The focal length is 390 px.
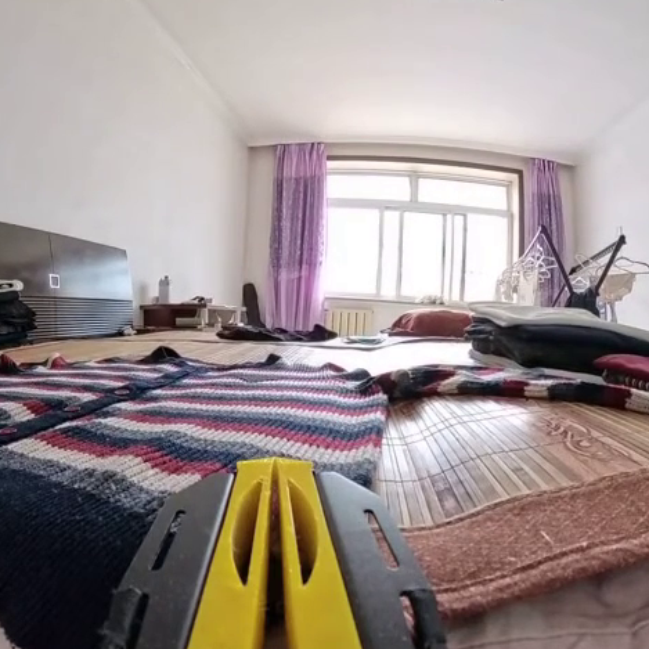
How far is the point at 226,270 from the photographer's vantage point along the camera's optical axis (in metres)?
4.091

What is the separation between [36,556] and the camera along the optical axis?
112mm

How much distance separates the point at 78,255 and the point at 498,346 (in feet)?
7.079

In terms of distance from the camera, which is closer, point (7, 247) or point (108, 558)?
point (108, 558)

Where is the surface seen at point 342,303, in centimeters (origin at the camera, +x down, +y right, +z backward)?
(-24.8, 20.7, -458.1)

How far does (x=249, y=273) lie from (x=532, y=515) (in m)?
4.609

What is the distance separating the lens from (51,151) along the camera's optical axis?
5.652 feet

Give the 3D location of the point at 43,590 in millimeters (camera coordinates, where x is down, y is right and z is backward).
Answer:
(97, -109, -100)

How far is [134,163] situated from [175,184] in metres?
0.562

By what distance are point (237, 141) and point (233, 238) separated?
3.829 ft

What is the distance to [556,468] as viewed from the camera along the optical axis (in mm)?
184

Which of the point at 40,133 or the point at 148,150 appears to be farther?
the point at 148,150

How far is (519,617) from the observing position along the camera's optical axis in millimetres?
103

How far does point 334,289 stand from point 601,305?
2835 mm

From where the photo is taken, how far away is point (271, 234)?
4.545m

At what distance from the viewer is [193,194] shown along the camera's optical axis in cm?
333.3

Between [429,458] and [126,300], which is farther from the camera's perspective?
[126,300]

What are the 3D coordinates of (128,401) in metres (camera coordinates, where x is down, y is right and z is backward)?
(0.081, -0.224, -0.402)

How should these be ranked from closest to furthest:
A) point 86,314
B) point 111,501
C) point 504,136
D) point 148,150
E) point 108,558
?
point 108,558
point 111,501
point 86,314
point 148,150
point 504,136

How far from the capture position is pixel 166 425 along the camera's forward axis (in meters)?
0.295

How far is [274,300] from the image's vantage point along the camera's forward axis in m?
4.484

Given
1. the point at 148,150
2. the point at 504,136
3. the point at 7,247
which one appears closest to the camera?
the point at 7,247

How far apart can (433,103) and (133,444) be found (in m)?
4.257
